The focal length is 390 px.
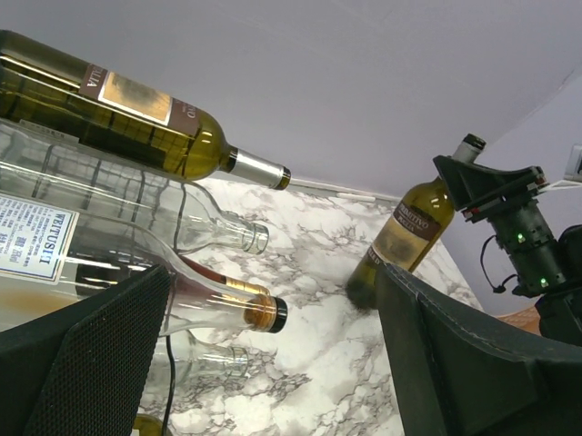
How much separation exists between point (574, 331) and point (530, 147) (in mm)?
602

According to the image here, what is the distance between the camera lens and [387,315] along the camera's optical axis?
0.442ft

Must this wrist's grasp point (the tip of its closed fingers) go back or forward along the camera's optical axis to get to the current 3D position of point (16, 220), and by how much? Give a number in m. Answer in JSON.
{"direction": "forward", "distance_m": 0.058}

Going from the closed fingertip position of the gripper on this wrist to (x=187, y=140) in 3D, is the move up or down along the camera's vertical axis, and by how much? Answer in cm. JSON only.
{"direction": "up", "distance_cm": 9.4}

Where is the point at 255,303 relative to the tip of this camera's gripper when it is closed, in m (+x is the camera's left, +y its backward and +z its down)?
(0.020, -0.156, 0.046)

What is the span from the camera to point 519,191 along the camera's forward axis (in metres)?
0.444

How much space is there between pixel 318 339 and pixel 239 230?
0.249m

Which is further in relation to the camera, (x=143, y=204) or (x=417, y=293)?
(x=143, y=204)

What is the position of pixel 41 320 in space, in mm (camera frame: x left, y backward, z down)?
(57, -89, 23)

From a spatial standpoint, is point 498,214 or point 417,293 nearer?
point 417,293

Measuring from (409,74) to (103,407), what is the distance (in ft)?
2.135

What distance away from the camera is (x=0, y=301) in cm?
20.4

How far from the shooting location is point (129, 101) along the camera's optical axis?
343 millimetres

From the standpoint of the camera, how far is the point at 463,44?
618mm

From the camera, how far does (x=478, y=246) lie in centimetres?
93.1

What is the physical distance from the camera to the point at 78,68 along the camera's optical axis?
0.329 meters

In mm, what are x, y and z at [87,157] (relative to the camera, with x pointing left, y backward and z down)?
(180, -346, -53)

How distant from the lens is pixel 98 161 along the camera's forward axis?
35.2 cm

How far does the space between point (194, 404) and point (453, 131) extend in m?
0.708

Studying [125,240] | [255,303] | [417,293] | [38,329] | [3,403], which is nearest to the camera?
[3,403]

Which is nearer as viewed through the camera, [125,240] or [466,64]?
[125,240]

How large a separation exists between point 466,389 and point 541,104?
962 mm

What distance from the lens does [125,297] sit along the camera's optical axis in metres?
0.106

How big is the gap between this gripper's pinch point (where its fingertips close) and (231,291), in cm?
16.1

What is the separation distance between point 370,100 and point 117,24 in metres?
0.392

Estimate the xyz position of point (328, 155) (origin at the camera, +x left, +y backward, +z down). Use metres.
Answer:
(-0.070, -0.738, -0.116)

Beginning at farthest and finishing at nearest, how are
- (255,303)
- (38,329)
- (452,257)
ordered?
1. (452,257)
2. (255,303)
3. (38,329)
